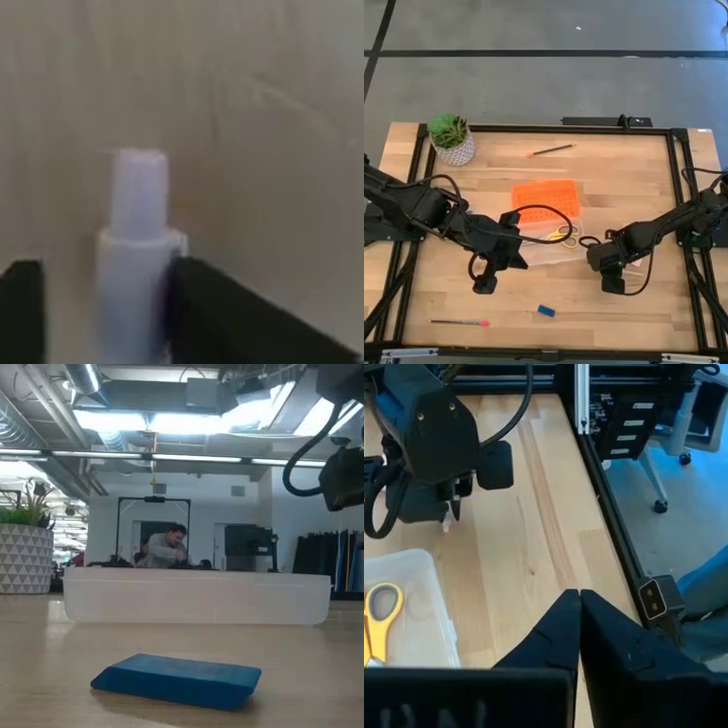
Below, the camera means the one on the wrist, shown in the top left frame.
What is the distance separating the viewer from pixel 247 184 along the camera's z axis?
0.363 feet

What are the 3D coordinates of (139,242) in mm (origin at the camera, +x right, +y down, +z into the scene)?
(-6, 8, 108)

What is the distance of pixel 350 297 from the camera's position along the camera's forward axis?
0.373 ft

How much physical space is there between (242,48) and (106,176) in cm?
2.4

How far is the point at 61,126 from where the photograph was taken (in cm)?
10.9

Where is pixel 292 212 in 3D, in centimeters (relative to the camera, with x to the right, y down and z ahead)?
(1.4, 0.4, 11.1)

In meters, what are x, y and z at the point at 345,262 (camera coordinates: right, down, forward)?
(0.021, 0.010, 0.113)

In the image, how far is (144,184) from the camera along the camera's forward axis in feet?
0.356

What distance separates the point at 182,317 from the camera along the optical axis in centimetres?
9.9

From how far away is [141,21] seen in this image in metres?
0.106

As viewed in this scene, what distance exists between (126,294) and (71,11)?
3.8 centimetres

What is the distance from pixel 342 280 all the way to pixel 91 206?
35 millimetres

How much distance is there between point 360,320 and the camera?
11.4cm

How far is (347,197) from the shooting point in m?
0.111

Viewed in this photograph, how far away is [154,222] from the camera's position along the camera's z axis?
0.109 metres
